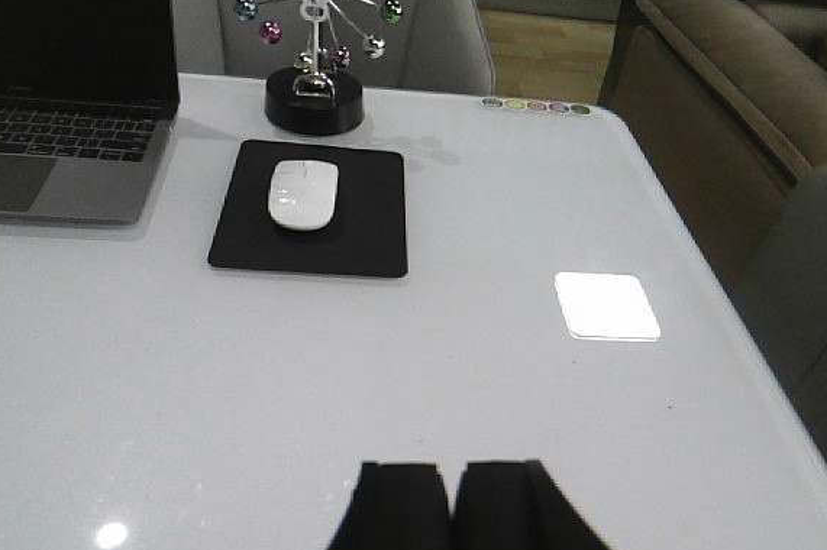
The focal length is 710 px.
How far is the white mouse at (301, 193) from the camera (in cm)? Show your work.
Actual size ≈ 5.9 cm
Edges: (269, 189), (335, 199)
Size in the image = √((335 - 269)² + (199 - 189)²) = 67 px
Distance from the camera = focal length · actual size / size in the image = 710 · 5.9 / 67 = 62.5 cm
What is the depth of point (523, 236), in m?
0.670
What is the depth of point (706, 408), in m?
0.535
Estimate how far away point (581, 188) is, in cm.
74.6
